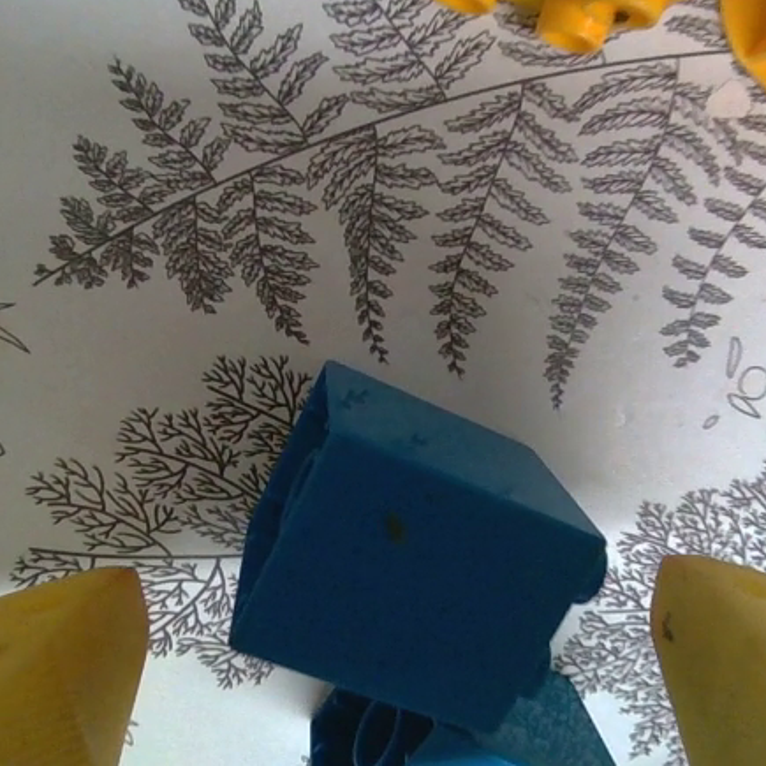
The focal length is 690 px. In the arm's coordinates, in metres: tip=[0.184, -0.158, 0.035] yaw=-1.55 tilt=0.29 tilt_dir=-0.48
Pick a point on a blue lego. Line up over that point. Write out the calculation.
Blue lego: pixel (416, 555)
Going straight down, the gripper lands at: (399, 595)
Error right in the image: about 0.001 m
Error up in the image: about 0.011 m
Image right, in the arm's axes = (cos(yaw), sin(yaw)) = (cos(-1.55), sin(-1.55)) = (0.021, -1.000)
Image up, in the arm's axes = (-sin(yaw), cos(yaw)) = (1.000, 0.021)
Move = error right * image right + error up * image up = 0.001 * (0.021, -1.000) + 0.011 * (1.000, 0.021) = (0.011, -0.001) m
Goal = tip + move = (0.184, -0.158) + (0.011, -0.001) = (0.195, -0.159) m
Distance to move = sqrt(0.011^2 + (-0.001)^2) = 0.011 m
Lined up to begin with (within 0.02 m)? 0.011 < 0.02, so yes
